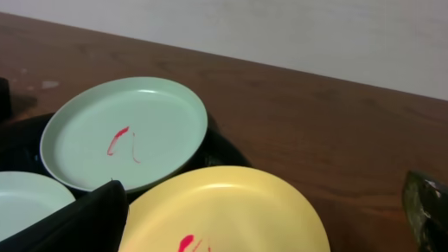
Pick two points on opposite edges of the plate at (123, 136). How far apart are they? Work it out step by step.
Physical size ≈ 17.9 cm
Edges: (42, 134), (204, 134)
Size in pixels = 204 − 42 = 162 px
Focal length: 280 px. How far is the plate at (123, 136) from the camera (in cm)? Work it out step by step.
Depth = focal length × physical size / size in pixels = 280 × 17.9 / 162 = 30.9 cm
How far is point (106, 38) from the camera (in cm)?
65.6
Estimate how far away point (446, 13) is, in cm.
50.7
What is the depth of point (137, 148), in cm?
32.9
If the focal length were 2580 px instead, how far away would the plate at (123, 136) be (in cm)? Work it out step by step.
Depth = focal length × physical size / size in pixels = 2580 × 17.9 / 162 = 285.1 cm
